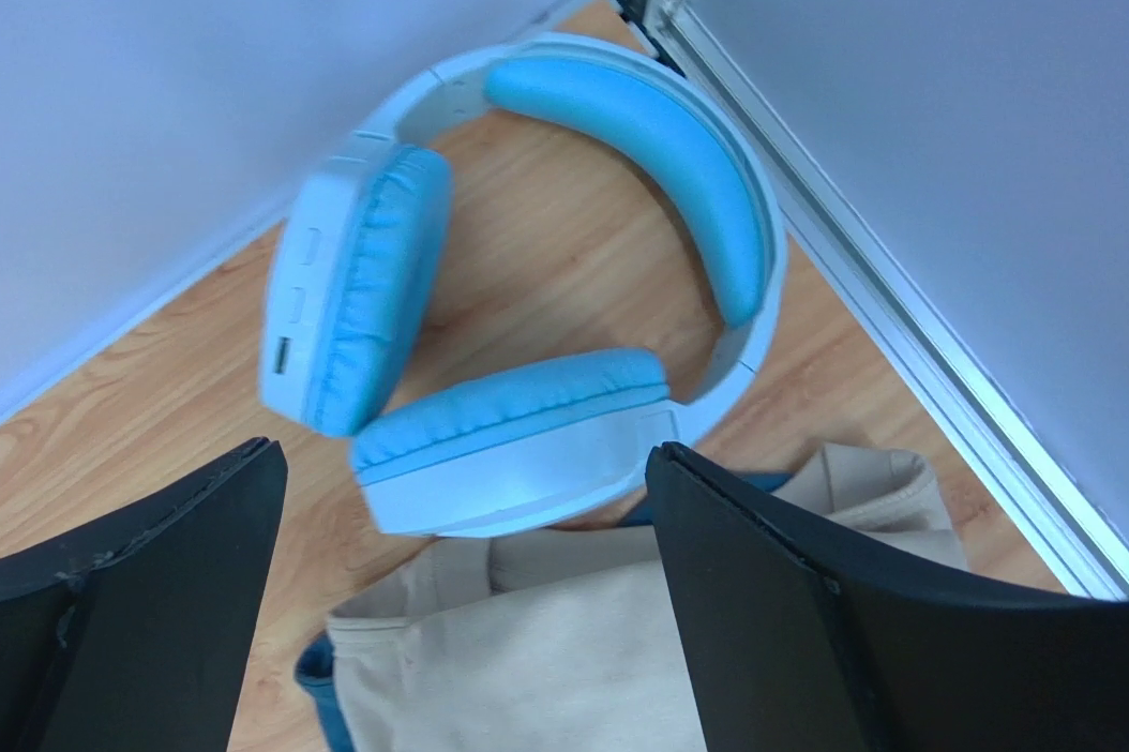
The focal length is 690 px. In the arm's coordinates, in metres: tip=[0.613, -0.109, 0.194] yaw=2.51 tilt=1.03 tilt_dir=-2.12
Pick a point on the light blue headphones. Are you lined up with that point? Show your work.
Light blue headphones: pixel (508, 452)
Going straight down, the gripper lands at: (495, 463)
Error right in the image ≈ 0.004 m
Error up in the image ≈ 0.003 m
Image right, in the arm's axes = (cos(yaw), sin(yaw)) = (cos(2.51), sin(2.51)) = (-0.807, 0.590)
Image up, in the arm's axes = (-sin(yaw), cos(yaw)) = (-0.590, -0.807)
Move = error right * image right + error up * image up = 0.004 * (-0.807, 0.590) + 0.003 * (-0.590, -0.807) = (-0.005, 0.000) m
New position = tip + move = (0.613, -0.109) + (-0.005, 0.000) = (0.608, -0.109) m
Length of the move = sqrt((-0.005)^2 + 0.000^2) = 0.005 m
Lined up (within 0.02 m)? 0.005 < 0.02, so yes
